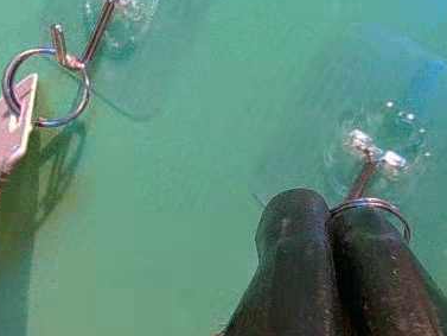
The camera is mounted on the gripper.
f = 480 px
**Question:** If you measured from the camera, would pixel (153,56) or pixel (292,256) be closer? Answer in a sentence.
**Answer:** Measured from the camera, the closer of pixel (153,56) and pixel (292,256) is pixel (292,256).

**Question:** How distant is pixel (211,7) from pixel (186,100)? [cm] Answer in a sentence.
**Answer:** Going straight from pixel (186,100) to pixel (211,7) covers 2.9 centimetres.

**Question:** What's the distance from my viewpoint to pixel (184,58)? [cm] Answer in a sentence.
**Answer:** Judging by eye, pixel (184,58) is 15.2 centimetres from the camera.

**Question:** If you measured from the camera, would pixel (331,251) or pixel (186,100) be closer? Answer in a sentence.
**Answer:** Of pixel (186,100) and pixel (331,251), the one nearer the lens is pixel (331,251).

